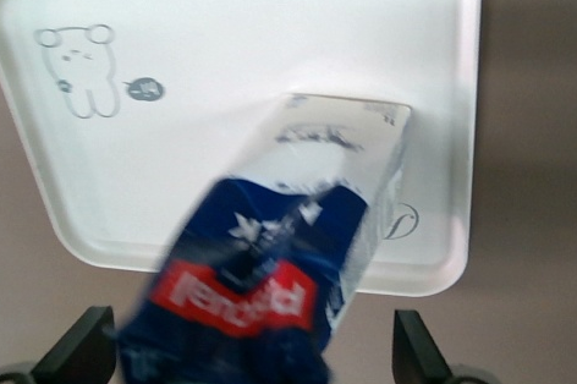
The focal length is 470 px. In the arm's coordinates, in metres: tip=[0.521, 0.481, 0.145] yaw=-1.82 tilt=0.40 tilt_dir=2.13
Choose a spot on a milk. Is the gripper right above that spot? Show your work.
Milk: pixel (275, 258)
Going straight down, the gripper lands at: (336, 156)
Error right in the image ≈ 0.010 m, ignoring height (the point only appears left of the landing spot because of the viewpoint)
Error up in the image ≈ 0.037 m, ignoring height (the point only appears below the landing spot because of the viewpoint)
Image right, in the arm's axes = (cos(yaw), sin(yaw)) = (cos(-1.82), sin(-1.82)) = (-0.247, -0.969)
Image up, in the arm's axes = (-sin(yaw), cos(yaw)) = (0.969, -0.247)
Move = error right × image right + error up × image up = 0.010 × (-0.247, -0.969) + 0.037 × (0.969, -0.247) = (0.033, -0.019) m
New position = tip + move = (0.521, 0.481) + (0.033, -0.019) = (0.554, 0.462) m
Distance to move = √(0.033² + (-0.019)²) = 0.038 m
Lined up (within 0.02 m)? 0.038 ≥ 0.02, so no
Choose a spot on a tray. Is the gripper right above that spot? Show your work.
Tray: pixel (263, 38)
Going straight down, the gripper lands at: (336, 156)
Error right in the image ≈ -0.044 m
Error up in the image ≈ 0.071 m
Image right, in the arm's axes = (cos(yaw), sin(yaw)) = (cos(-1.82), sin(-1.82)) = (-0.247, -0.969)
Image up, in the arm's axes = (-sin(yaw), cos(yaw)) = (0.969, -0.247)
Move = error right × image right + error up × image up = -0.044 × (-0.247, -0.969) + 0.071 × (0.969, -0.247) = (0.080, 0.025) m
New position = tip + move = (0.521, 0.481) + (0.080, 0.025) = (0.601, 0.506) m
Distance to move = √(0.080² + 0.025²) = 0.084 m
Lined up (within 0.02 m)? 0.084 ≥ 0.02, so no
